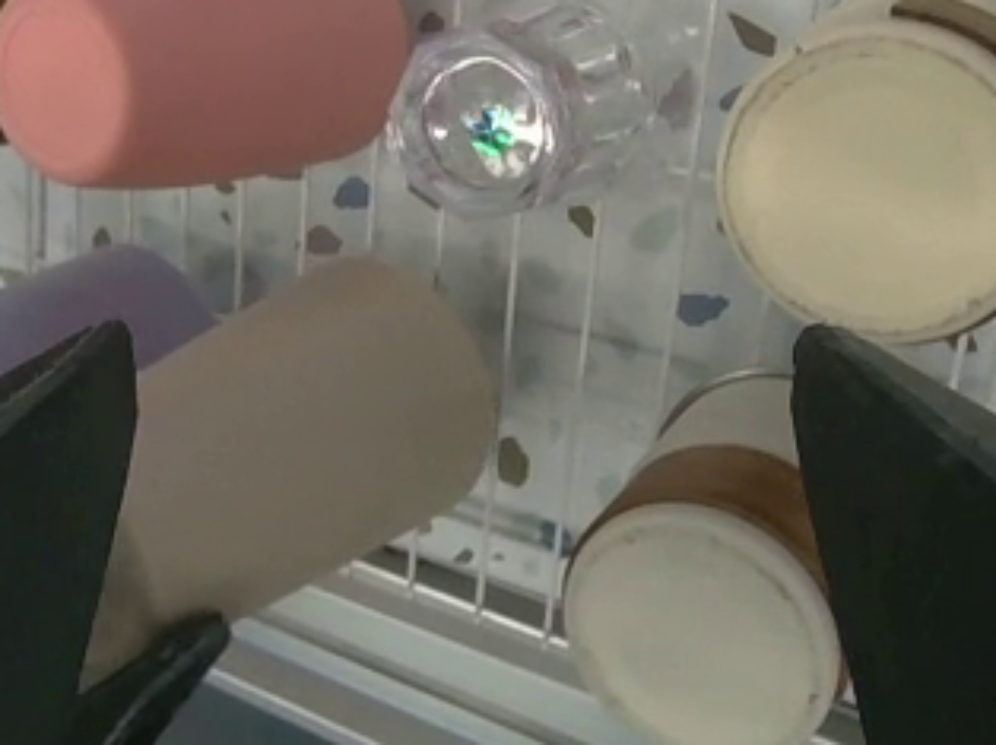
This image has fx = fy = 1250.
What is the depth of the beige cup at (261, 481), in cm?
32.5
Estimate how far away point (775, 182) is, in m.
0.249
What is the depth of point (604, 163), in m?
0.307
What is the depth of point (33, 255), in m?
0.551
